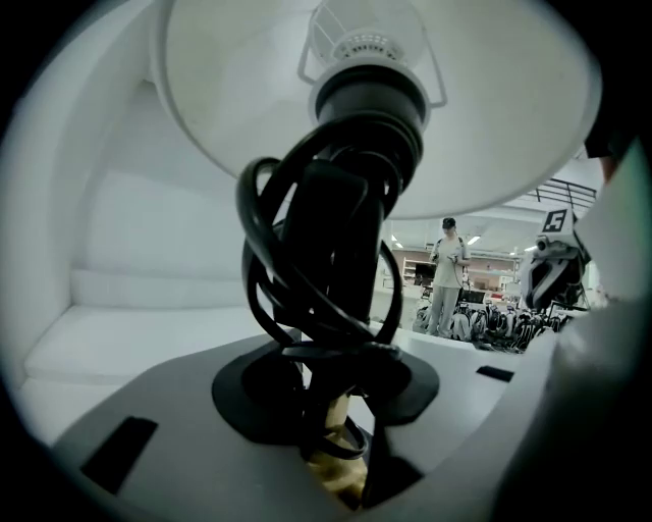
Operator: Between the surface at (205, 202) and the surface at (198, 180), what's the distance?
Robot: 5.5 cm.
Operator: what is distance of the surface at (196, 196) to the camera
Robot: 28.1 cm.
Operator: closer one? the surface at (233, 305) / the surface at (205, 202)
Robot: The surface at (205, 202).
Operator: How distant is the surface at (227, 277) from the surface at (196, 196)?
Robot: 21.6 cm.
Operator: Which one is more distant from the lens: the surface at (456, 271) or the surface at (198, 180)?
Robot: The surface at (456, 271).
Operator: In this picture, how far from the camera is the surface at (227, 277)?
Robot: 36.0 cm.
